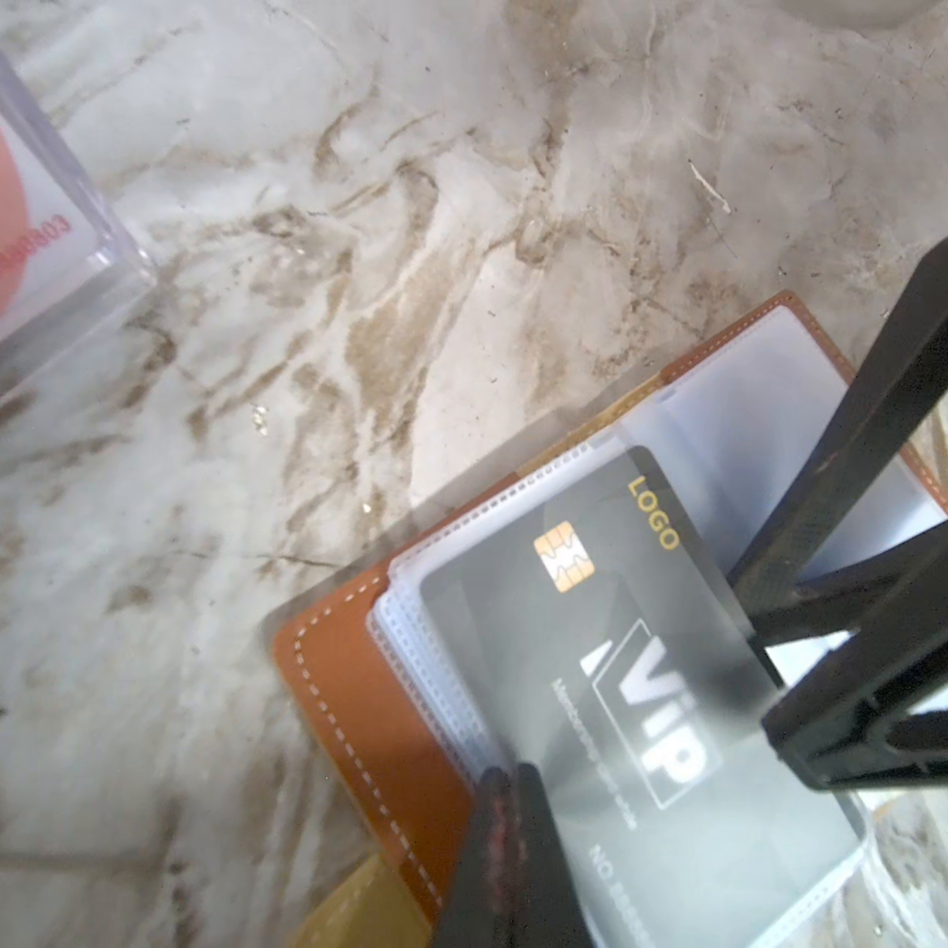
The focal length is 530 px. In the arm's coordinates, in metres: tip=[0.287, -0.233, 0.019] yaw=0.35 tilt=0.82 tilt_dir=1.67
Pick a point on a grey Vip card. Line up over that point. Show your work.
Grey Vip card: pixel (589, 620)
Where the gripper would land: (489, 797)
Gap right in the picture ≈ 0.016 m
Gap up in the picture ≈ 0.030 m
Picture right, in the arm's axes = (cos(yaw), sin(yaw)) = (cos(0.35), sin(0.35)) = (0.939, 0.343)
Picture up, in the arm's axes = (-sin(yaw), cos(yaw)) = (-0.343, 0.939)
Move = gap right × picture right + gap up × picture up = 0.016 × (0.939, 0.343) + 0.030 × (-0.343, 0.939) = (0.005, 0.034) m
New position = tip + move = (0.287, -0.233) + (0.005, 0.034) = (0.292, -0.199) m
Length of the move = √(0.005² + 0.034²) = 0.034 m
Lined up before moving (within 0.02 m)? 0.034 ≥ 0.02, so no
